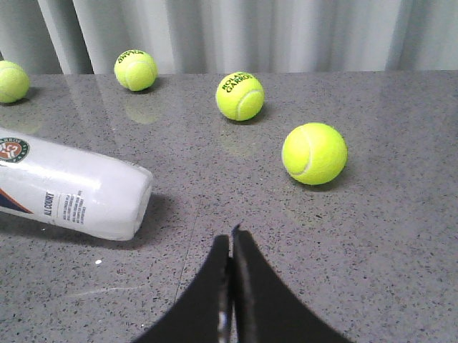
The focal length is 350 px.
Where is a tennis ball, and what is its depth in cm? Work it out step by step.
Pixel: (313, 151)
Opposite edges: (282, 153), (346, 153)
Span in pixels = 346 - 282 = 64 px
Physical span: about 6.5 cm
Distance from the camera = focal length * physical span / span in pixels = 350 * 6.5 / 64 = 35.5 cm
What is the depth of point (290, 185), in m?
0.388
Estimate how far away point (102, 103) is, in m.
0.578
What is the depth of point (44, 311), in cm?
28.4
